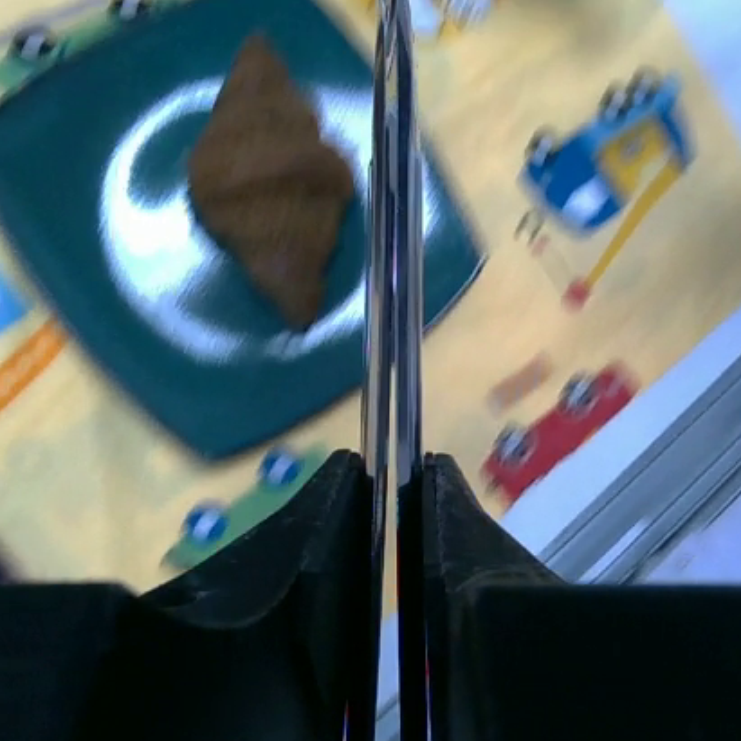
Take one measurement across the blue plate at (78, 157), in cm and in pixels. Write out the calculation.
Real size ≈ 18.4 cm
Opposite edges: (118, 31), (334, 402)
Size in the image = √((334 − 118)² + (402 − 31)²) = 429 px
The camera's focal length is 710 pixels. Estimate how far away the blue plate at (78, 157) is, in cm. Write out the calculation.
Distance = focal length × real size / size in the image = 710 × 18.4 / 429 = 30.5 cm
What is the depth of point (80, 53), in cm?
29.3
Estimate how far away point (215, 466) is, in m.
0.328
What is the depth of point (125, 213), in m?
0.299
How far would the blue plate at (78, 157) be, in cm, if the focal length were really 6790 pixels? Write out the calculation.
Distance = focal length × real size / size in the image = 6790 × 18.4 / 429 = 291.2 cm
